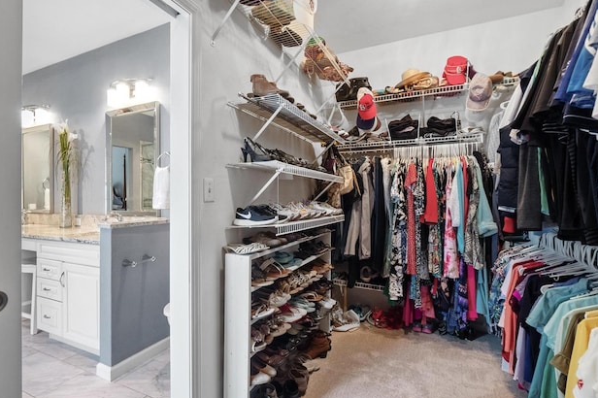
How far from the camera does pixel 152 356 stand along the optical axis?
218 centimetres

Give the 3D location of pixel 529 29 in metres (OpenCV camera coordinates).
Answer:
(1.94, -1.42, 2.50)

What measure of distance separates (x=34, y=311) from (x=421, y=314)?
3220 millimetres

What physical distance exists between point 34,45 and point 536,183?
152 inches

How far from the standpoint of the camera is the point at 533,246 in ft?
6.45

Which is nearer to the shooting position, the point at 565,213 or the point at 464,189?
the point at 565,213

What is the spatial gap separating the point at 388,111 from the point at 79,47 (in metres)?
2.98

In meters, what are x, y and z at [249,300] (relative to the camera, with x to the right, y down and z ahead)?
(-0.23, 0.48, 1.40)

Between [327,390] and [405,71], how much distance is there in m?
2.72

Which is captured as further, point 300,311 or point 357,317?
point 357,317

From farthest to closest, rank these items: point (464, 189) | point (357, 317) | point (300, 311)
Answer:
point (357, 317), point (464, 189), point (300, 311)

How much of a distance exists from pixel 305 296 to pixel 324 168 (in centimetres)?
103

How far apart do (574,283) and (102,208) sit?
3.32 m

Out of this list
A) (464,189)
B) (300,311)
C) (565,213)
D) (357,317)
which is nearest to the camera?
(565,213)

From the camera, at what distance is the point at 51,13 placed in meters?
2.23

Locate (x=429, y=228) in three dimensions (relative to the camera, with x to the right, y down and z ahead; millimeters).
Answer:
(1060, 240, 2415)

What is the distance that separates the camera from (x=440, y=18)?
8.41 ft

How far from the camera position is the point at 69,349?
225 cm

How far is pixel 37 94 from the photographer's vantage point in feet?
10.5

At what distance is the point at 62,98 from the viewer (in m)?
2.98

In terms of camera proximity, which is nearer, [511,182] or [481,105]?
[511,182]

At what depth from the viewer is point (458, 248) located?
2258 mm

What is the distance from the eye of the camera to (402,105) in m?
2.95
